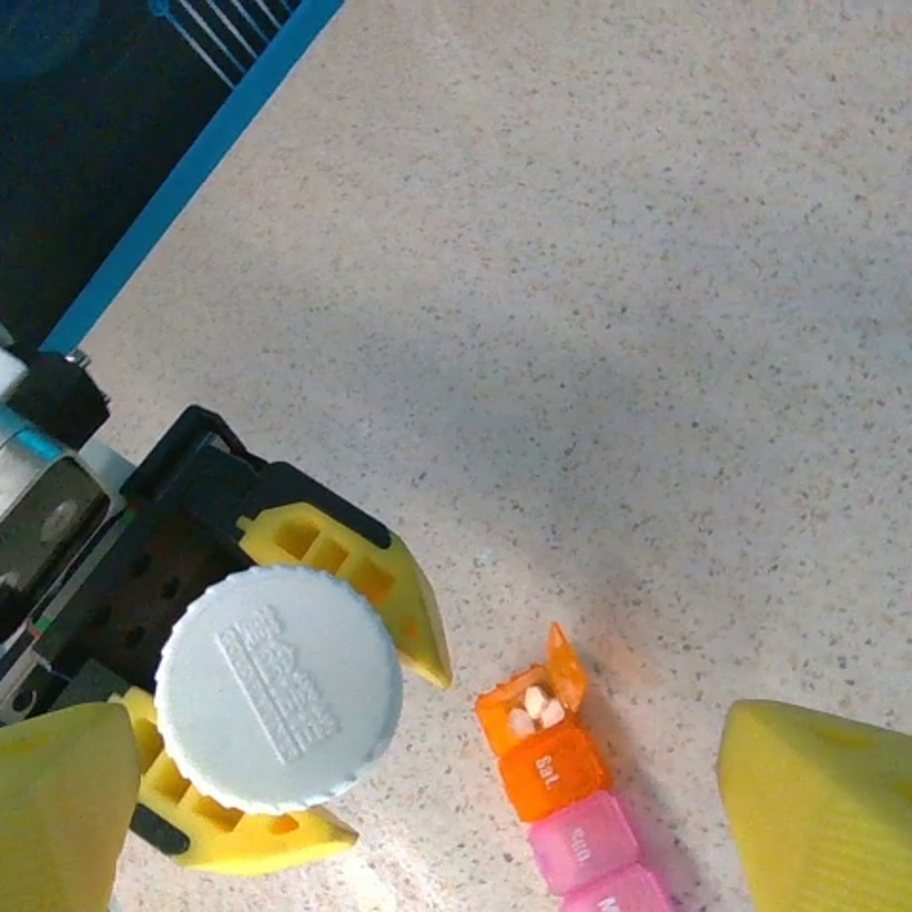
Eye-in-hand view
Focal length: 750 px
Operator: In a left-to-right mirrored copy of this picture, which half holds the white bottle near <280, 690>: right or left?
Robot: right
Operator: In which direction, right or left, would the white bottle near <280, 690> travel across the frame if it were brought toward the middle?
Robot: right
